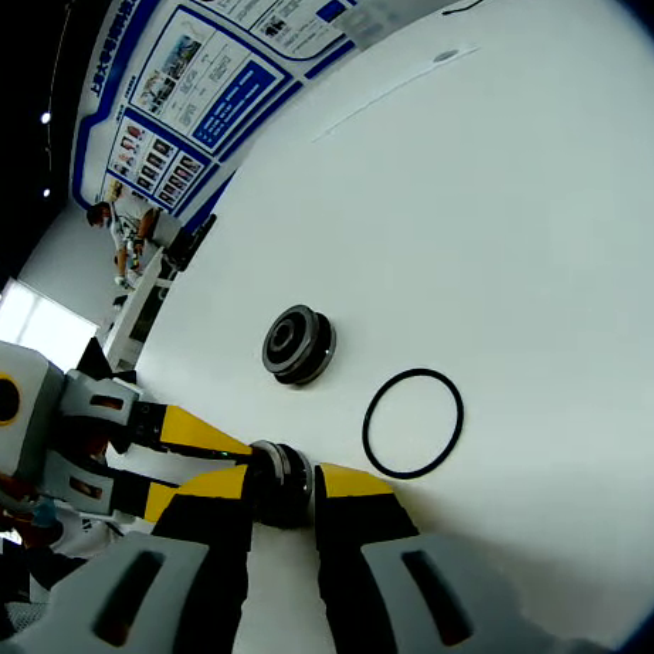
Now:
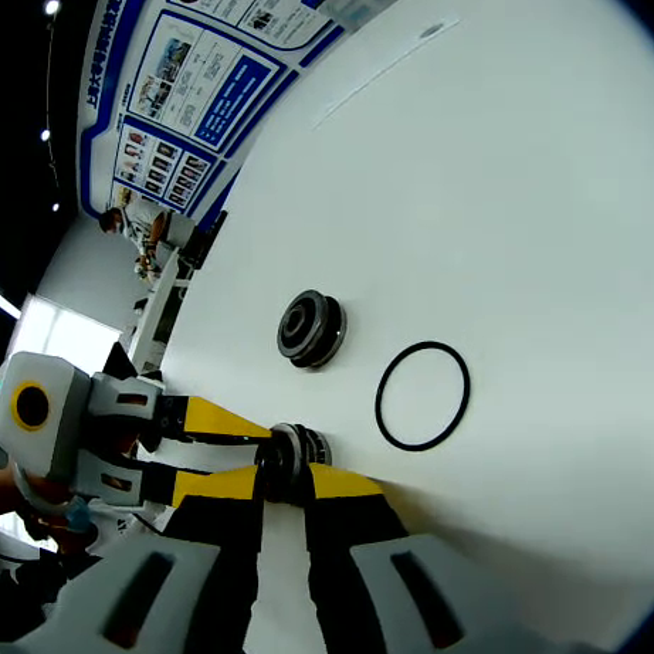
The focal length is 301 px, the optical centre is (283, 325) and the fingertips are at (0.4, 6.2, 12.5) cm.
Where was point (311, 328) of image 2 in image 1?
[300, 344]
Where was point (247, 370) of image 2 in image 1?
[226, 382]
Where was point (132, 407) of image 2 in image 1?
[106, 411]
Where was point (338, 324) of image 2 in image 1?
[327, 342]
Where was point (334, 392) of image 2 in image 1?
[319, 412]
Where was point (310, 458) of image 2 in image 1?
[293, 476]
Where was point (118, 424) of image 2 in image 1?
[90, 427]
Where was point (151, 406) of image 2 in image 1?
[126, 411]
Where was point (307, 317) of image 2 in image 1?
[296, 332]
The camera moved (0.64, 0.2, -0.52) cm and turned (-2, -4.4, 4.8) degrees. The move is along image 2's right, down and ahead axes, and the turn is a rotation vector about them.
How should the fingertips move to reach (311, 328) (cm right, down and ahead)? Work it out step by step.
Match in image 1: (300, 344)
Lens distortion: small
Without the rotation = (300, 344) rotated by (2, 4.4, -4.8) degrees = (324, 331)
Parallax in x = 324 - 311 = 13 px
Pixels from centre = 324 - 283 = 41 px
Depth = (focal length × move right - pixels from centre × move ahead) / parallax = (301 × 0.64 - 41 × (-0.52)) / 13 = (192.64 - (-21.32)) / 13 = 213.96 / 13 = 16.5 cm
Right of the camera = (x - centre x) × depth / focal length = (311 - 283) × 16.5 / 301 = 1.5 cm
Down from the camera = (y - centre y) × depth / focal length = (328 - 325) × 16.5 / 301 = 0.2 cm
Offset = (right, down, depth) - fingertips = (1.5, 0.2, 16.5) - (0.4, 6.2, 12.5) = (1.1, -6.0, 4.0) cm
Between the fingers? no
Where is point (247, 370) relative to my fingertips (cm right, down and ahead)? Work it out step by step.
Match in image 1: (226, 382)
Lens distortion: small
Without the rotation = (226, 382) rotated by (2, 4.4, -4.8) degrees = (254, 374)
Parallax in x = 254 - 247 = 7 px, too small to triangulate
Depth by eye ≈ 24.0 cm
Right of the camera = (x - centre x) × depth / focal length = (247 - 283) × 24.0 / 301 = -2.9 cm
Down from the camera = (y - centre y) × depth / focal length = (370 - 325) × 24.0 / 301 = 3.6 cm
Offset = (right, down, depth) - fingertips = (-2.9, 3.6, 24.0) - (0.4, 6.2, 12.5) = (-3.3, -2.6, 11.5) cm
Between the fingers? no
